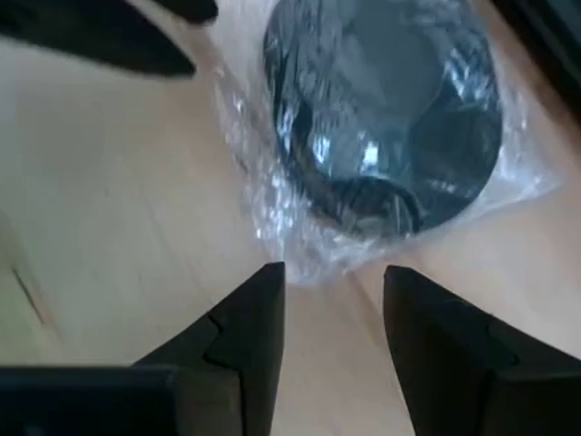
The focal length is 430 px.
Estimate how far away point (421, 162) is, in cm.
13.9
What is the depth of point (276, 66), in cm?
14.6
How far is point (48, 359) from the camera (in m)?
0.13
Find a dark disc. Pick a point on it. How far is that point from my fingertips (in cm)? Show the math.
Where the fingertips would meet: at (335, 279), depth ≈ 10.9 cm
Dark disc: at (380, 67), depth ≈ 14.1 cm
Ahead = object depth - fingertip depth = 14.1 - 10.9 = 3.2 cm
Right of the fingertips ≈ 1.8 cm
Down from the fingertips ≈ -6.4 cm
Distance = √(ahead² + right² + down²) = √(3.2² + 1.8² + (-6.4)²) = 7.4 cm
